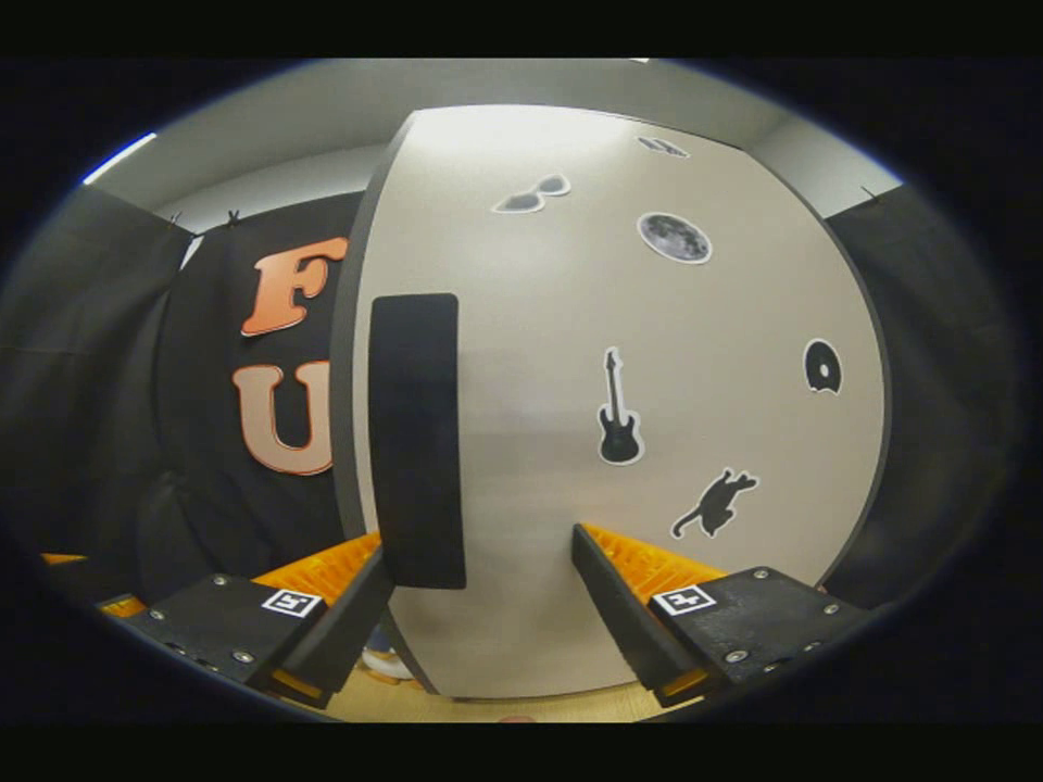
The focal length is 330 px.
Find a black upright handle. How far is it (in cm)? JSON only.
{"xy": [418, 441], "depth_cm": 11.6}
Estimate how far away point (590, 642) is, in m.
0.17
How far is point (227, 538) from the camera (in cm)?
53.7
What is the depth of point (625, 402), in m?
0.17
